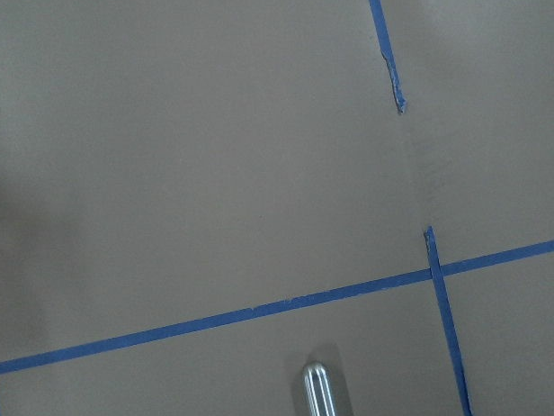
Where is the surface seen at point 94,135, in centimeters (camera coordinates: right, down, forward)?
(-16.2, -6.4, 37.4)

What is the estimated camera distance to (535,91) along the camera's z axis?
0.38 meters

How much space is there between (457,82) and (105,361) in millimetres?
400

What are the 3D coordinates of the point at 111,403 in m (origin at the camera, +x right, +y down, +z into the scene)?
(-0.143, 0.169, 0.360)

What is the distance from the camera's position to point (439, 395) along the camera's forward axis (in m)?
0.36

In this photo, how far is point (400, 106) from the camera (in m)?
0.38

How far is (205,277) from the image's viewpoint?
36.8 centimetres

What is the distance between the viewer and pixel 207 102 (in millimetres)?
378

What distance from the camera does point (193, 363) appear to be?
363 millimetres

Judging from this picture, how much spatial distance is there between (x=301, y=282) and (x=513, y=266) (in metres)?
0.19

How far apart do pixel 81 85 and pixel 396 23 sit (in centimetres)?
29.1

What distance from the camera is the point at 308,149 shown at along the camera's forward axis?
37.7 cm

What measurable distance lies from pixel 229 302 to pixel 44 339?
0.534 feet

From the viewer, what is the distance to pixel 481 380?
36.7 centimetres

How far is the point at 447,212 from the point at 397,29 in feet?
0.57

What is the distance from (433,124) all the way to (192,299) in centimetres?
26.7

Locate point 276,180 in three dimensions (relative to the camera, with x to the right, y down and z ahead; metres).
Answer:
(0.000, -0.025, 0.374)

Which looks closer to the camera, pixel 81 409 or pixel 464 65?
pixel 81 409

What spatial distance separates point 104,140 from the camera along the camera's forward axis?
374 millimetres
